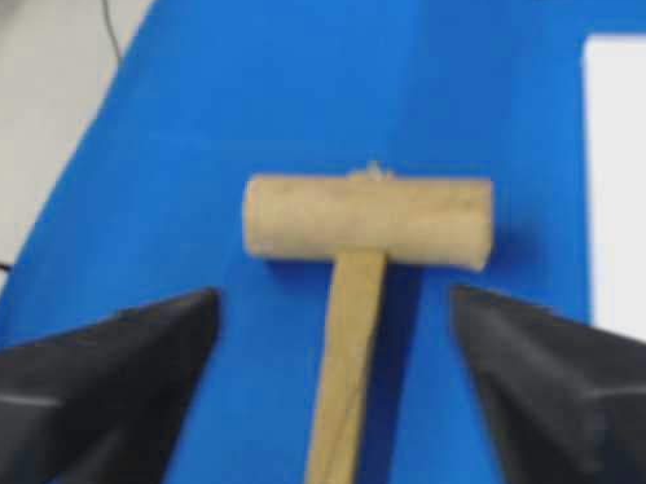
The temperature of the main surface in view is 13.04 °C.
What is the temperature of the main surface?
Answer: The main surface is at 13.04 °C.
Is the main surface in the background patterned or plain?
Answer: Plain, with no pattern
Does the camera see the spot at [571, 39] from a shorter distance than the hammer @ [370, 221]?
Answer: No
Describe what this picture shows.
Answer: A wooden mallet with a cylindrical head lies on a blue surface, with two blurry dark gripper fingers in the foreground and a flat white object along the right edge.
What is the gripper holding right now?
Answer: Nothing
